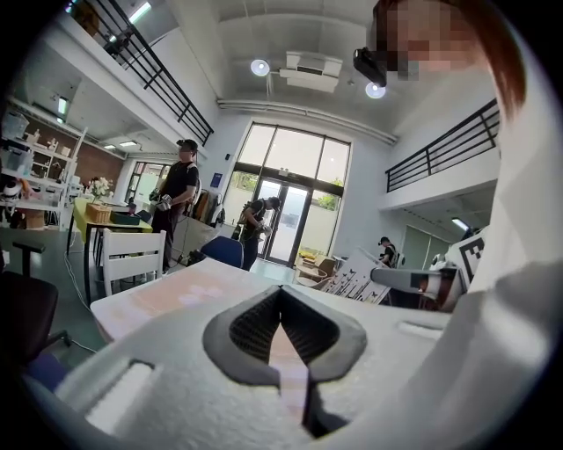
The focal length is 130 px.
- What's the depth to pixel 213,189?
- 369.2 cm
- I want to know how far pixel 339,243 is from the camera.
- 350.2 cm
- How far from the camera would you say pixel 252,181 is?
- 402.3 cm
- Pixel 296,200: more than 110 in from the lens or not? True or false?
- true
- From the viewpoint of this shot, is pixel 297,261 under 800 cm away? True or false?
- true
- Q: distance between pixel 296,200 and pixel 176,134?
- 370.4 cm
